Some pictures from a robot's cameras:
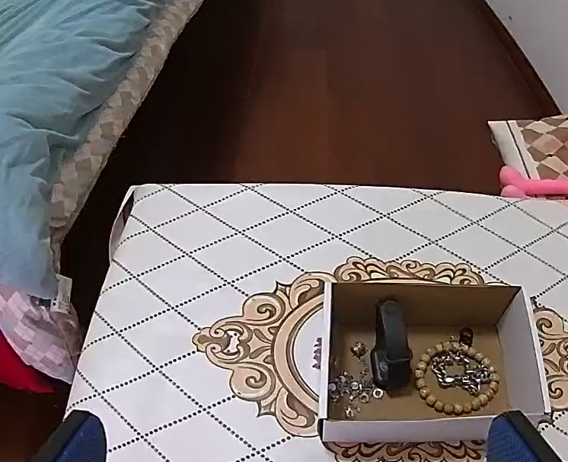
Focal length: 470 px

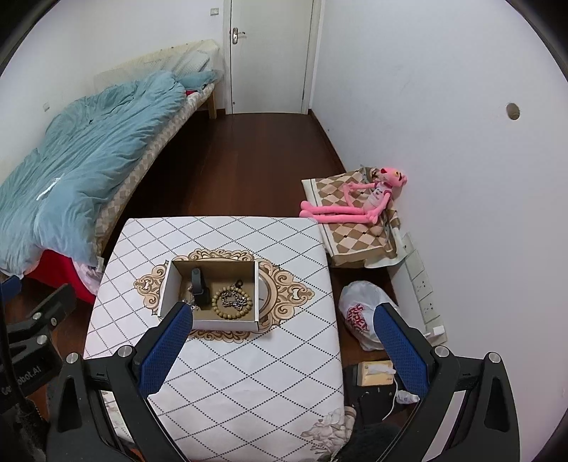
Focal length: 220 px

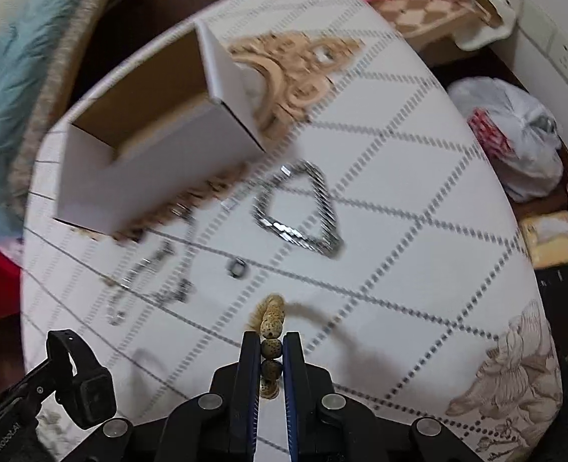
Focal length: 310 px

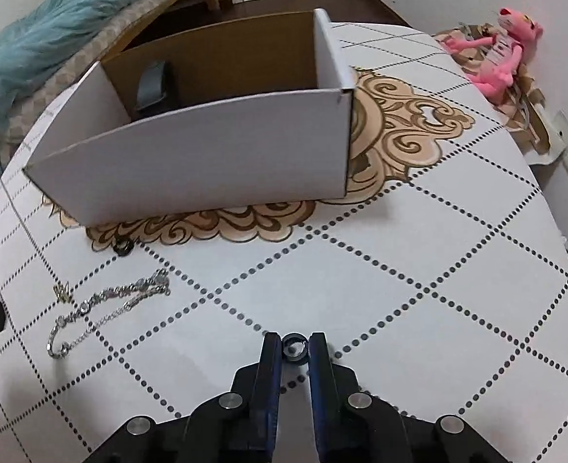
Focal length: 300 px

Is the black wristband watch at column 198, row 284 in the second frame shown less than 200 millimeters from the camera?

no

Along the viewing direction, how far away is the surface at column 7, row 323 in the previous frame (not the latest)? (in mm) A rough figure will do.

about 981 millimeters

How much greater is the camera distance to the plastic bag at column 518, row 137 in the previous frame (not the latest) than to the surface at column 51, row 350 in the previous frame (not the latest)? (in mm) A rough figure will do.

about 248 millimeters

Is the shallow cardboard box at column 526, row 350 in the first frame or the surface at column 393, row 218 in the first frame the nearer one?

the shallow cardboard box at column 526, row 350 in the first frame

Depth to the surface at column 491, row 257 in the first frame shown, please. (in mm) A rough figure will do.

about 483 millimeters

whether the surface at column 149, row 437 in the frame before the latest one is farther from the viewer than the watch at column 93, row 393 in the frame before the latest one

no

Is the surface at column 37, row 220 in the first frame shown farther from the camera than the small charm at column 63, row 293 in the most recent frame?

yes

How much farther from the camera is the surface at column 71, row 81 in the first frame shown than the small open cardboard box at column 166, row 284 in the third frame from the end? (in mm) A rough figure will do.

238 millimeters

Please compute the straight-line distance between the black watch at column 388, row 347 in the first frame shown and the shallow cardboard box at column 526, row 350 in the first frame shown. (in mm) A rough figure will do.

about 122 millimeters

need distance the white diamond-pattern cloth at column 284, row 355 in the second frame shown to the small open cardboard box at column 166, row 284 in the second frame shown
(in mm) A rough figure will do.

about 260 millimeters

